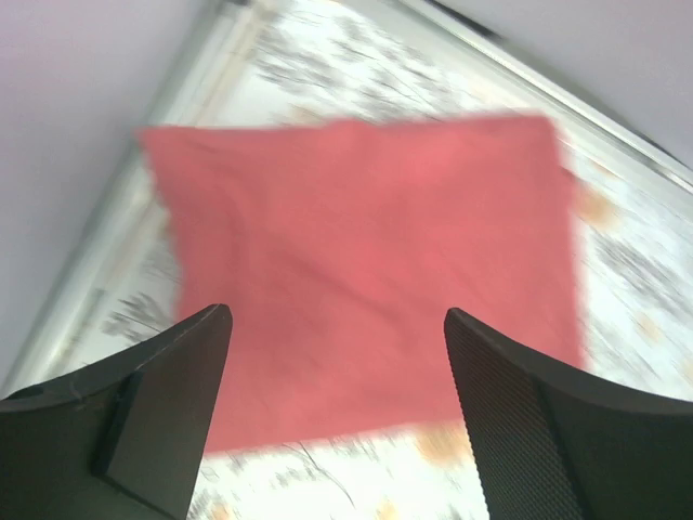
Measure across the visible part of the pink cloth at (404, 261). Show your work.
Physical size ≈ 27.3 cm
Edges: (181, 290), (569, 241)
Size in the image = sqrt((569 - 181)^2 + (290 - 241)^2) = 391 px
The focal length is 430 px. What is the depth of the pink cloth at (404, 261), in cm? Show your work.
Distance from the camera = focal length * physical size / size in the image = 430 * 27.3 / 391 = 30.0 cm
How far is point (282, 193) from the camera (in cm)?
27.7
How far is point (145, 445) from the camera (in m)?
0.09
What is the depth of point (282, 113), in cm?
28.9
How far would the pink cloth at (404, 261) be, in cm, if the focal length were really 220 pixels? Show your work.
Distance from the camera = focal length * physical size / size in the image = 220 * 27.3 / 391 = 15.4 cm
